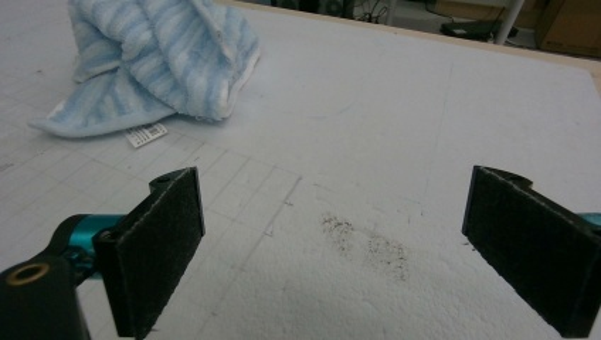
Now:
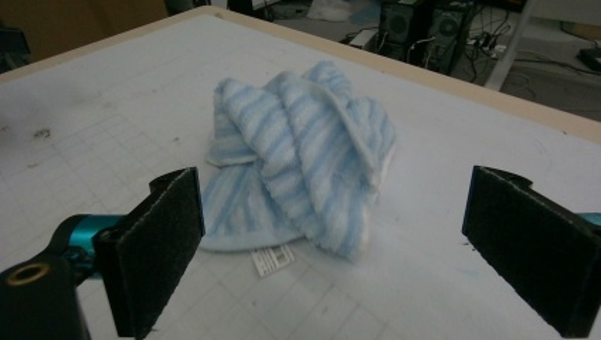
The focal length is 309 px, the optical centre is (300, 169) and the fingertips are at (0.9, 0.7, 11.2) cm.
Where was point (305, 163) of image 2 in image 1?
[161, 40]
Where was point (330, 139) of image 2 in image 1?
[185, 23]
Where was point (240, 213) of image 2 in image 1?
[108, 100]
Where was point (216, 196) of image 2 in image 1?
[85, 98]
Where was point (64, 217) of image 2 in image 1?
out of view
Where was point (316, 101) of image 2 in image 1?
out of view
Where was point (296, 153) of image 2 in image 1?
[152, 34]
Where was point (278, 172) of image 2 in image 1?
[138, 53]
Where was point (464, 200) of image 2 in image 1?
[318, 78]
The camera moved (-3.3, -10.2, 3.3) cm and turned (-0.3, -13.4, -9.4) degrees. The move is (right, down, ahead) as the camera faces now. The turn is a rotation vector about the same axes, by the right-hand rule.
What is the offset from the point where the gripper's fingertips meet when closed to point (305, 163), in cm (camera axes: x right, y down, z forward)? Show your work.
Same point in image 1: (161, 40)
Lens distortion: small
With the camera's turn undone = (161, 40) rotated by (0.3, 13.4, 9.4) degrees = (261, 32)
Parallax in y = 32 - 163 = -131 px
Pixels from centre = 32 - 169 = -137 px
Depth = (focal length · move down - pixels from centre · move ahead) / parallax = (309 · (-10.2) - (-137) · 3.3) / (-131) = (-3151.8 - (-452.1)) / (-131) = -2699.7 / (-131) = 20.6 cm
Right of the camera = (x - centre x) · depth / focal length = (305 - 300) · 20.6 / 309 = 0.3 cm
Down from the camera = (y - centre y) · depth / focal length = (163 - 169) · 20.6 / 309 = -0.4 cm
Offset = (right, down, depth) - fingertips = (0.3, -0.4, 20.6) - (0.9, 0.7, 11.2) = (-0.6, -1.1, 9.4) cm
Is that point where the fingertips would close? no
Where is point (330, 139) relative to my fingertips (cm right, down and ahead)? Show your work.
Same point in image 1: (185, 23)
Lens distortion: small
With the camera's turn undone = (185, 23) rotated by (0.3, 13.4, 9.4) degrees = (285, 18)
Parallax in y = 18 - 139 = -121 px
Pixels from centre = 18 - 169 = -151 px
Depth = (focal length · move down - pixels from centre · move ahead) / parallax = (309 · (-10.2) - (-151) · 3.3) / (-121) = (-3151.8 - (-498.3)) / (-121) = -2653.5 / (-121) = 21.9 cm
Right of the camera = (x - centre x) · depth / focal length = (330 - 300) · 21.9 / 309 = 2.1 cm
Down from the camera = (y - centre y) · depth / focal length = (139 - 169) · 21.9 / 309 = -2.1 cm
Offset = (right, down, depth) - fingertips = (2.1, -2.1, 21.9) - (0.9, 0.7, 11.2) = (1.2, -2.8, 10.7) cm
Is that point where the fingertips would close? no
